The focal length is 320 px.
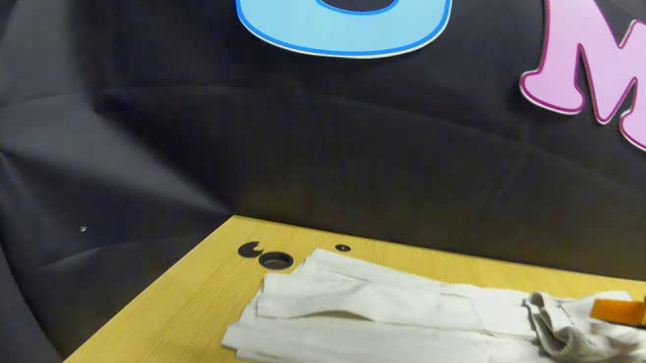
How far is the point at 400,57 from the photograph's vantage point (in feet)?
1.221

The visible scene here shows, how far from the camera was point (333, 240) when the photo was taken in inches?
21.70

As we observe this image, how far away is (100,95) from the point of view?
0.460m

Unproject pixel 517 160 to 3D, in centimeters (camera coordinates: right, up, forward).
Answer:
(28.8, 4.7, 40.4)

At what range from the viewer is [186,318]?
11.95 inches

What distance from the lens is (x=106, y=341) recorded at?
23.1cm

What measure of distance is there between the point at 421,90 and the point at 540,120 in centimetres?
18.3

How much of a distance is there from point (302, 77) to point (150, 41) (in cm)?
26.9

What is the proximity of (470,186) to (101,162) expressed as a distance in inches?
25.67

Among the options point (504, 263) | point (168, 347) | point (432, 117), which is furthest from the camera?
point (504, 263)

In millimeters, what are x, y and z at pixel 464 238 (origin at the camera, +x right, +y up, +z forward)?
(254, -106, 510)

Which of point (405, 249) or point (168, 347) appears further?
point (405, 249)

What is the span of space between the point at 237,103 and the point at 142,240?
0.380 m

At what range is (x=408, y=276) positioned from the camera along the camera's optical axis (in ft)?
1.441

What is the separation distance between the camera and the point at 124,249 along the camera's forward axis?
54.6 cm

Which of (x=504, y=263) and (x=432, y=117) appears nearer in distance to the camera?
(x=432, y=117)

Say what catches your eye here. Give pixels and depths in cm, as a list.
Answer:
- trousers (411, 331): 31.7 cm
- cuffs (275, 305): 34.3 cm

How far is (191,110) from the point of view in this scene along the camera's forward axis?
47.0 centimetres
